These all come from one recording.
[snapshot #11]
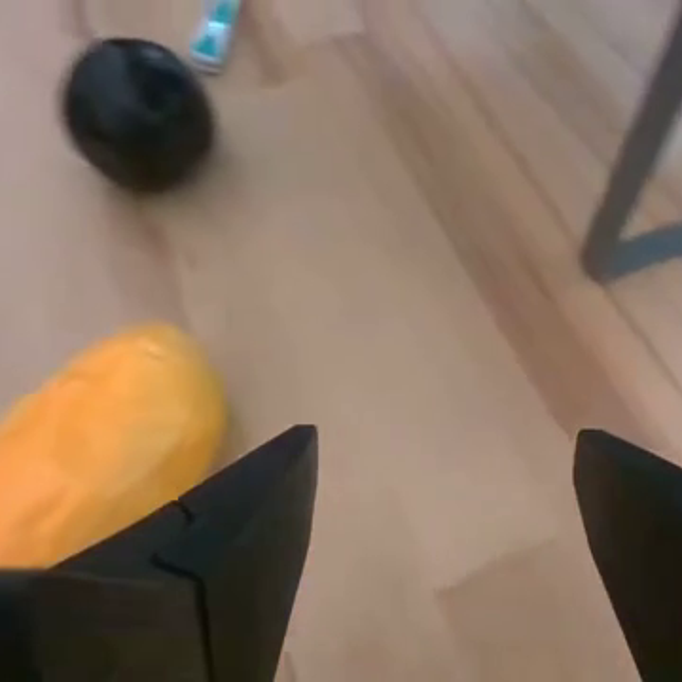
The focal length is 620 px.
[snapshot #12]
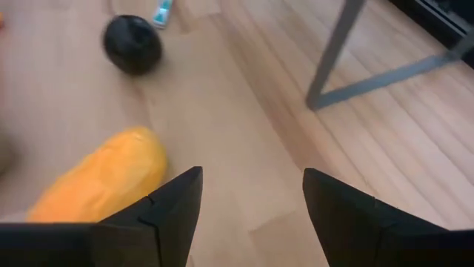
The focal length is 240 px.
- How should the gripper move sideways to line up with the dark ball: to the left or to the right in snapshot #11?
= left
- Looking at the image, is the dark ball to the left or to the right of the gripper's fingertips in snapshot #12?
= left
